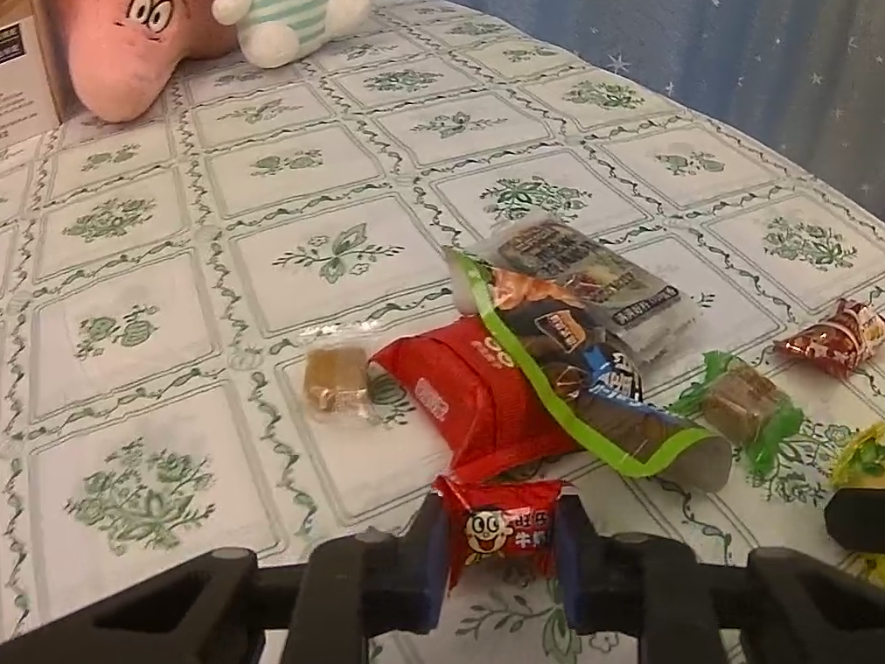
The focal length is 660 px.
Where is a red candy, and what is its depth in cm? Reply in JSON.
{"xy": [480, 402], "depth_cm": 19.0}
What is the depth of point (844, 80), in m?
0.90
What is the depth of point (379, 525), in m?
0.18
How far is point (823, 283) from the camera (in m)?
0.27
